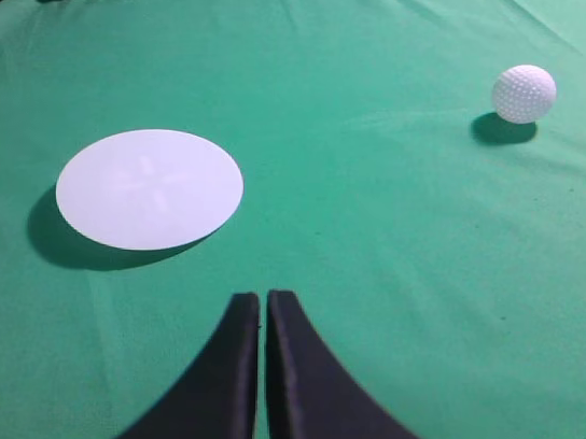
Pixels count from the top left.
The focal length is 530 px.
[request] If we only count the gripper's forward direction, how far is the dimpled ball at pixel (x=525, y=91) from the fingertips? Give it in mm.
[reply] 252 mm
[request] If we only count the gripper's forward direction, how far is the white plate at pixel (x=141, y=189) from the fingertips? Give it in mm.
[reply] 219 mm
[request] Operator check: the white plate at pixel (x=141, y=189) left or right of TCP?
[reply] left
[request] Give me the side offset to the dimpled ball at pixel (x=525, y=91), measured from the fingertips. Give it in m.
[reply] 0.173 m to the right
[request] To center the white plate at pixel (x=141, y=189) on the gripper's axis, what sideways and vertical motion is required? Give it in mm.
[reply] 77 mm to the left, 49 mm down
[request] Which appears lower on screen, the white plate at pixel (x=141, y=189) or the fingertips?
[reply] the fingertips
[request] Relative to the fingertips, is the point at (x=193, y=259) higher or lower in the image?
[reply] higher
